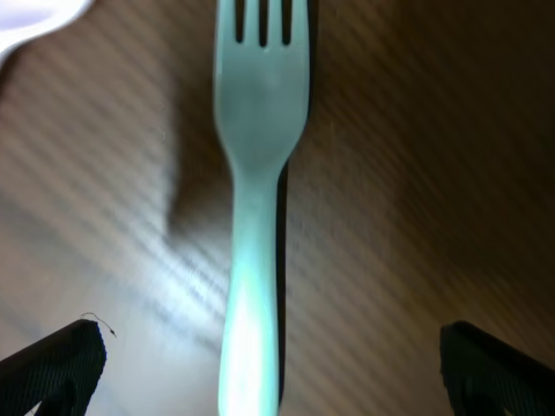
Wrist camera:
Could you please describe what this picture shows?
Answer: A pale green fork lies on a brown wooden surface, with part of a white object at the upper left and two dark gripper tips at the lower corners.
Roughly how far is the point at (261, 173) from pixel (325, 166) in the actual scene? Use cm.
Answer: 1.9 centimeters
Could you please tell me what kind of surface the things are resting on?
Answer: A brown wooden surface
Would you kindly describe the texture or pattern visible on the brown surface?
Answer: It has fine streaks running diagonally, like wood grain.
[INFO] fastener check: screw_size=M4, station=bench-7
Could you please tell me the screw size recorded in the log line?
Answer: M4
